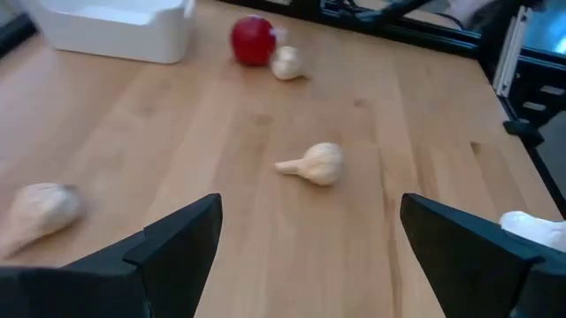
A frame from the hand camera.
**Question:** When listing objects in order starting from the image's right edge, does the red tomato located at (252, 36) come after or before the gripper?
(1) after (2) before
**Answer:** 1

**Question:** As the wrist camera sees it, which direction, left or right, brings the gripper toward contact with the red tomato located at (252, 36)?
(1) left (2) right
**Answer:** 1

